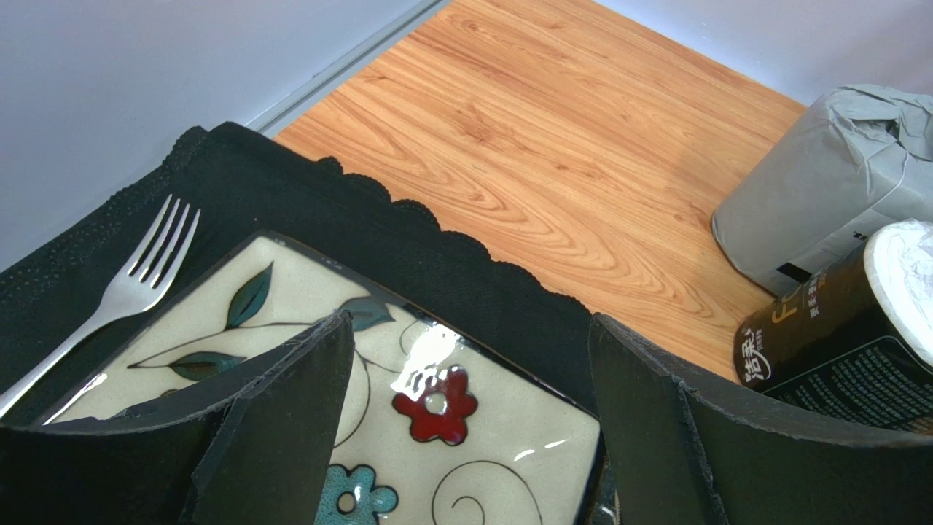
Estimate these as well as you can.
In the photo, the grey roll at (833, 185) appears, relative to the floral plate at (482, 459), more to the right.
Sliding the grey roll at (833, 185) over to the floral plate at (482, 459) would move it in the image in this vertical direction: down.
